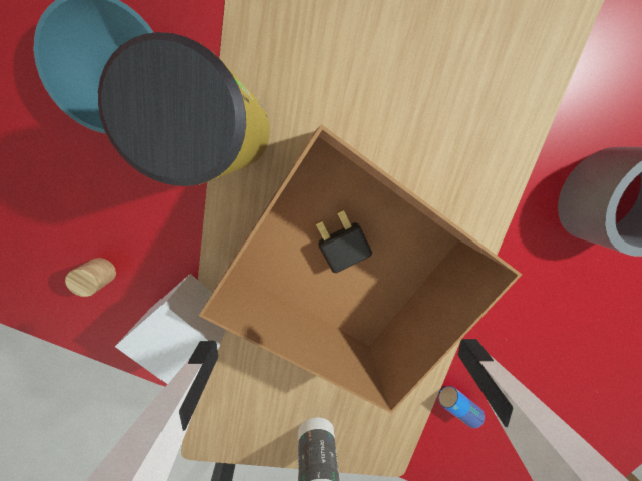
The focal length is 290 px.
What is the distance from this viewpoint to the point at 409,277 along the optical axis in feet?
0.982

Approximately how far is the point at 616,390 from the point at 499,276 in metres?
0.329

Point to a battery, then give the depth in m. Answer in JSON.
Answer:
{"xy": [461, 407], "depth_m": 0.330}

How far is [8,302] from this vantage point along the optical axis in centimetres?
28.3

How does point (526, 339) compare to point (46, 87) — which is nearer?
point (46, 87)

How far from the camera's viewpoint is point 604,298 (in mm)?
328

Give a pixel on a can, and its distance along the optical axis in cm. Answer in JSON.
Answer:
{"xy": [179, 111], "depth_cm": 13.2}

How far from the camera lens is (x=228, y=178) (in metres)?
0.260

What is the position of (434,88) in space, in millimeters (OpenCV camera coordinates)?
(97, -130, 248)

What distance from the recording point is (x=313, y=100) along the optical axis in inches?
9.64

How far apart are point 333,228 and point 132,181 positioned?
18.4 centimetres

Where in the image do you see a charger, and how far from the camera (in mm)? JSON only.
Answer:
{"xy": [343, 245], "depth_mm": 264}

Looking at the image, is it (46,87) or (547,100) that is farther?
(547,100)

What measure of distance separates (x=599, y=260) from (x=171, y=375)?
17.45 inches

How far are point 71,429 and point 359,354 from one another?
1978 millimetres

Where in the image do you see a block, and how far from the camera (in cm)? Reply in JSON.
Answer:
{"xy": [172, 330], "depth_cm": 23.8}

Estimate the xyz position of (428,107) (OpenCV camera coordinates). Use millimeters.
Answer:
(94, -115, 252)

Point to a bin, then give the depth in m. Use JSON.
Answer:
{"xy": [365, 304], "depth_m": 0.306}

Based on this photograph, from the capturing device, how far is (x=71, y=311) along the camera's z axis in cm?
29.1

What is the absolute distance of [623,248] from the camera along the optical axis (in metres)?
0.254

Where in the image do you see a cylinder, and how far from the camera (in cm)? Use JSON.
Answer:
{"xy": [90, 277], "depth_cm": 25.2}

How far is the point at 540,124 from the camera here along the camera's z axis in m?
0.263

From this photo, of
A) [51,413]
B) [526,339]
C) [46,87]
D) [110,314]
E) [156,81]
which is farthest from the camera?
[51,413]
